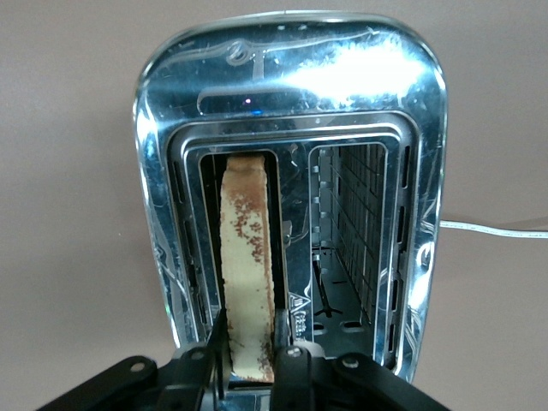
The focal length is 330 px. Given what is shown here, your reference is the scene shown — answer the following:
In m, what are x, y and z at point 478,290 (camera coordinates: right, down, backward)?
(0.250, 0.104, -0.406)

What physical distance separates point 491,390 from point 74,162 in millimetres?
614

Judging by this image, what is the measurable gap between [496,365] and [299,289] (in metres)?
0.431

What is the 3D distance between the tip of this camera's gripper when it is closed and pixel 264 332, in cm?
2.4

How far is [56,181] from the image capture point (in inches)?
13.54

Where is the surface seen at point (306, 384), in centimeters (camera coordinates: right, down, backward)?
(0.9, 5.0, -9.3)

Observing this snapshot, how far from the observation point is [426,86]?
0.144m

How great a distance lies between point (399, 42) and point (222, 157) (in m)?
0.094

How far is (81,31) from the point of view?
0.296 m

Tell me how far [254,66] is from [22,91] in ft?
0.954

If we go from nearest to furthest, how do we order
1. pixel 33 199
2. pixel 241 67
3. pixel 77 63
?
pixel 241 67 → pixel 77 63 → pixel 33 199

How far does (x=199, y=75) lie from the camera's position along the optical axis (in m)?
0.145

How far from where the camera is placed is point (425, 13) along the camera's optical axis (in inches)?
11.67

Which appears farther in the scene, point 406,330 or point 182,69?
point 406,330

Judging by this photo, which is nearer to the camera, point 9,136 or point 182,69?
point 182,69

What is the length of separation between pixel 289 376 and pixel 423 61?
135mm

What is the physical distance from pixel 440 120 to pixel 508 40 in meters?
0.241

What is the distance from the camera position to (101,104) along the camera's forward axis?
31.8cm

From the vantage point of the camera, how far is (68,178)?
34.4 cm

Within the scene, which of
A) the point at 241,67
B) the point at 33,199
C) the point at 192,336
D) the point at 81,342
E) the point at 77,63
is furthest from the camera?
the point at 81,342

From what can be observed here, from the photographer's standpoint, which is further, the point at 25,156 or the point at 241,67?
the point at 25,156

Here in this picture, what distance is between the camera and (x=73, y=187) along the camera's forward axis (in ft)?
1.139

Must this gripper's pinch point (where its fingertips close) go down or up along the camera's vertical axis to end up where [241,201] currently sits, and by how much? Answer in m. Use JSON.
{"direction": "up", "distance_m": 0.062}

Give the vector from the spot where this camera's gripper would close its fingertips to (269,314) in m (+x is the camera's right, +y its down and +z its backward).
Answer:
(0.008, -0.014, 0.024)

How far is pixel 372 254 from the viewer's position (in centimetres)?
19.5

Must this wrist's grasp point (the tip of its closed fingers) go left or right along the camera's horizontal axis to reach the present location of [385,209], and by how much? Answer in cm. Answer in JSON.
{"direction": "right", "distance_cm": 6.7}

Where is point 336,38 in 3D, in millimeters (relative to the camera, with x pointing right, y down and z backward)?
(26, -72, -140)
